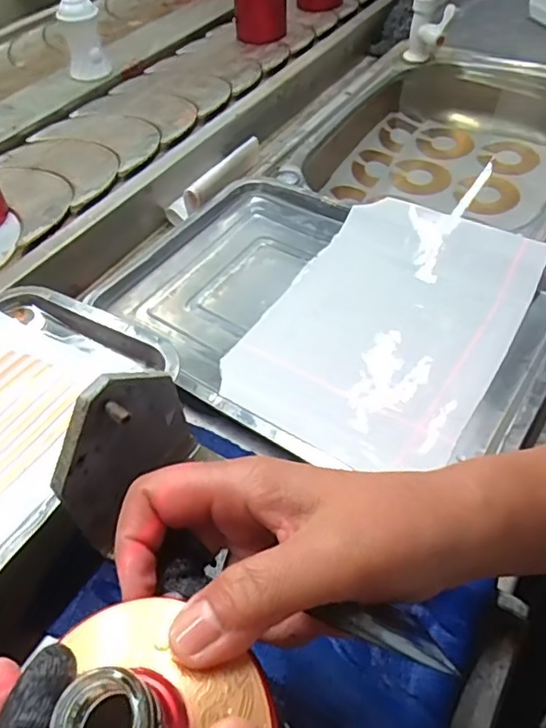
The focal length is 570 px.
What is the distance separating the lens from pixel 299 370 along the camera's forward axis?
1.547 ft

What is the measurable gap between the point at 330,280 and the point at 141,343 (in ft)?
0.657

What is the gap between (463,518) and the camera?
0.214 m

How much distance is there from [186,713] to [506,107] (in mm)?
992

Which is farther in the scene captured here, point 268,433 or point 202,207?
point 202,207

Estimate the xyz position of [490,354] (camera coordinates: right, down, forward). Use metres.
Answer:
(0.179, -0.009, 0.479)

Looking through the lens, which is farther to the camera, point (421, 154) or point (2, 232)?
point (421, 154)

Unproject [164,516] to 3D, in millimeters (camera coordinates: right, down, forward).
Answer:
(-41, 57, 218)

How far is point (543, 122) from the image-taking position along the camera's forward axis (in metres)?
0.929

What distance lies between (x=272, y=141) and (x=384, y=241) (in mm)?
334

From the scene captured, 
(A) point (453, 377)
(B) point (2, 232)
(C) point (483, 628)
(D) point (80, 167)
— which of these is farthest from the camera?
(D) point (80, 167)

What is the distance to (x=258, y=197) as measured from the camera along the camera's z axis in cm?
63.2

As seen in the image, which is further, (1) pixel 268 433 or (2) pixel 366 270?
(2) pixel 366 270

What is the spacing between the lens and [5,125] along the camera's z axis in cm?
71.1

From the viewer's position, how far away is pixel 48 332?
1.499 ft

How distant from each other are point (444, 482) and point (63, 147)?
0.673 m

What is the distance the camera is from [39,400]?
421 millimetres

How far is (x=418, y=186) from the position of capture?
74.3cm

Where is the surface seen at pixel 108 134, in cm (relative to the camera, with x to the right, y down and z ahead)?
(-21.4, -30.0, 71.2)

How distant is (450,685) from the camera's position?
30.2cm

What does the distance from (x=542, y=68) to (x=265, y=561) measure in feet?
2.907

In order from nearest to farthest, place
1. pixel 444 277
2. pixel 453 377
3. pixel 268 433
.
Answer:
pixel 268 433, pixel 453 377, pixel 444 277

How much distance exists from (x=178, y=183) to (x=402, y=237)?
28.4cm
